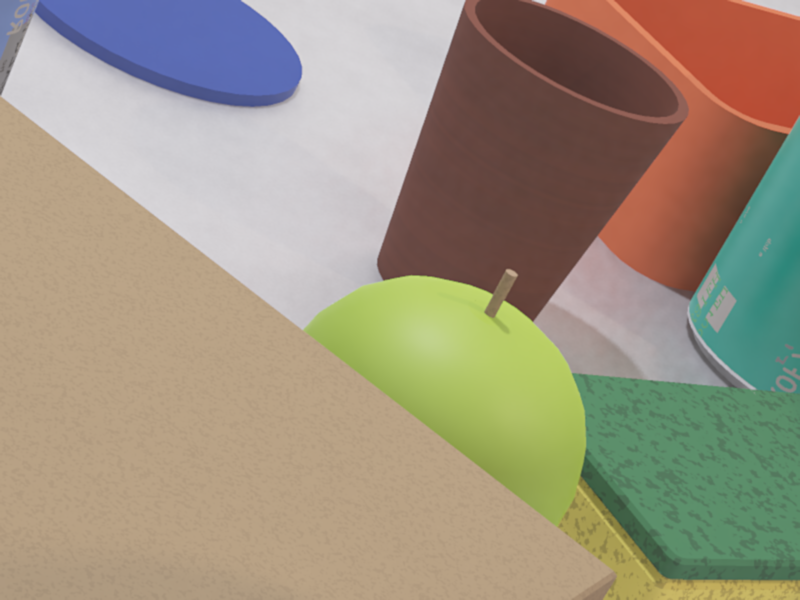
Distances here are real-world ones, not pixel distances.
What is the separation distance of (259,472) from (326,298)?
195 millimetres

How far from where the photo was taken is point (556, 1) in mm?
678

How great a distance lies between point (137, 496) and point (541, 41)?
27.7 centimetres

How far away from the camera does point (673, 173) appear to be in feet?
2.051

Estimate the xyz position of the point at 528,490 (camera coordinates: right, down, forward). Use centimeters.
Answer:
(2.5, 3.7, 40.0)

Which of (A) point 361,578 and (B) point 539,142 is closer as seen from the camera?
(A) point 361,578

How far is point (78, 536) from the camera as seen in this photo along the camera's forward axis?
29.9 cm

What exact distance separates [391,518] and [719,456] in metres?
0.161

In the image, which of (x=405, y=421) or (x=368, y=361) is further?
(x=368, y=361)

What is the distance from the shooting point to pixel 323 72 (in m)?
0.665

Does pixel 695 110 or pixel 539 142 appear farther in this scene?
pixel 695 110

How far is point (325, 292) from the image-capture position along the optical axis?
531 mm

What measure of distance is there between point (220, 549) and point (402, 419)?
0.068 m

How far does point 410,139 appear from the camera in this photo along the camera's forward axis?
0.648 metres

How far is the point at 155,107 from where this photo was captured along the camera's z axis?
0.583 m

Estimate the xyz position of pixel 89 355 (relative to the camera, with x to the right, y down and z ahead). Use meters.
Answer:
(-0.052, 0.009, 0.343)

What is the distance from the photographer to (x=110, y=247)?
379 millimetres

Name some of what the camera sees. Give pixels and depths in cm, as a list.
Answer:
- cup (526, 151): 51.3 cm
